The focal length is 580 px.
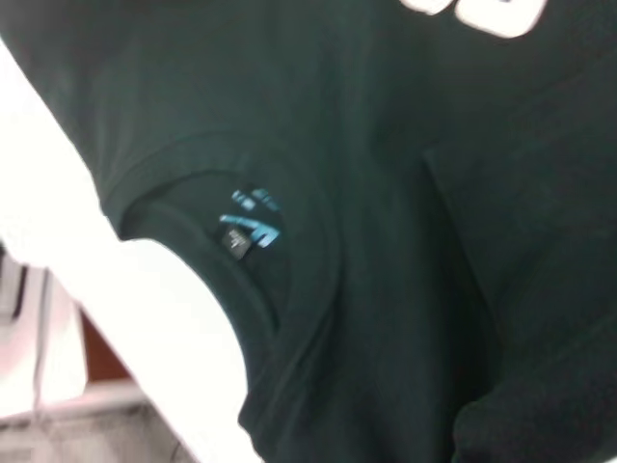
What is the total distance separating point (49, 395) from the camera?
72.6 centimetres

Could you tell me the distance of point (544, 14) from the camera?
23.5 cm

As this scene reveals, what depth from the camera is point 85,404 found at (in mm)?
742

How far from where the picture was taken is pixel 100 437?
78.1 cm

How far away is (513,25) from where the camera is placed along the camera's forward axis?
241 millimetres

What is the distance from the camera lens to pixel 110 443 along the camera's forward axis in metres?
0.775

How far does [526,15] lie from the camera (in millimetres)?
239

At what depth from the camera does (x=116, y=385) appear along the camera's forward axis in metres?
0.699
